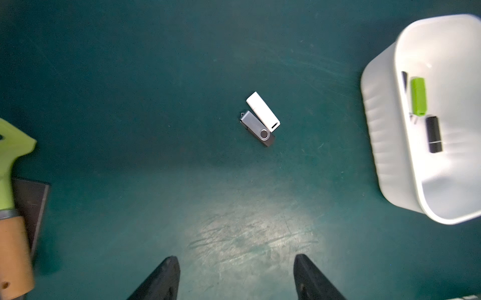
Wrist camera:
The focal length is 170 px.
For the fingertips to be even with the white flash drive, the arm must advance 7.0 inches.
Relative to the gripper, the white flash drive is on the right.
